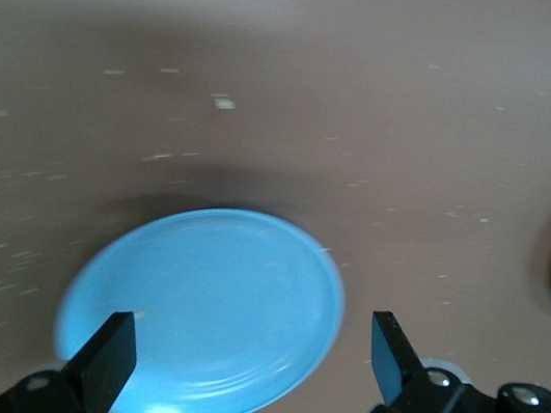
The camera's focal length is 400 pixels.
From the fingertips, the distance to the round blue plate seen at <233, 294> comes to 0.149 metres.
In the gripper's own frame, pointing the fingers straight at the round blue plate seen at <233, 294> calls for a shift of 0.026 metres to the left and 0.047 metres down.
